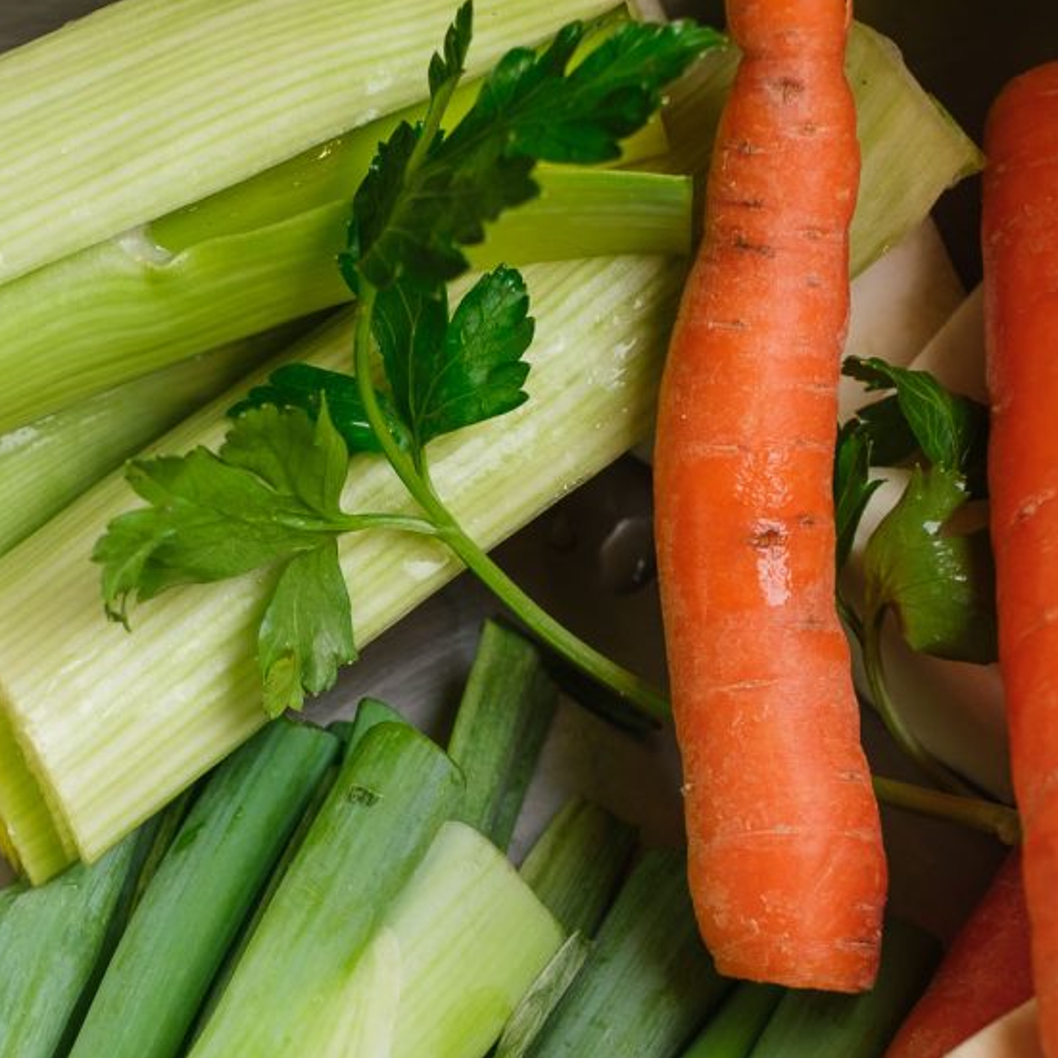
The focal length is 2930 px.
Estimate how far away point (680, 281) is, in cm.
35.9
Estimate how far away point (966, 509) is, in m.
0.36
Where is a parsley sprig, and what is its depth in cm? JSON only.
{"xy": [400, 361], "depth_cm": 33.0}
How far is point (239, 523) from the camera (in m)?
0.33
